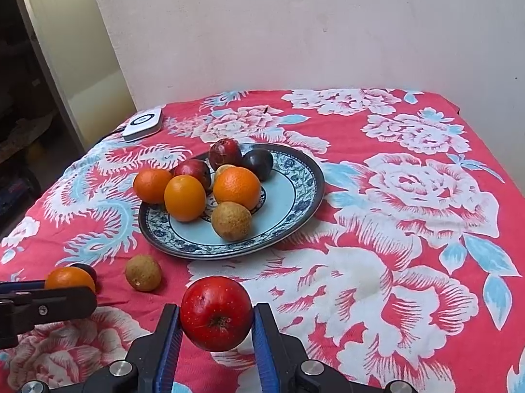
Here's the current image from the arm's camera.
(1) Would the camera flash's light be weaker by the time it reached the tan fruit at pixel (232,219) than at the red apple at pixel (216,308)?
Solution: Yes.
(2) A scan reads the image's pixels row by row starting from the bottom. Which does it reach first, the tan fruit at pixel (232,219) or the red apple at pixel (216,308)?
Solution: The red apple.
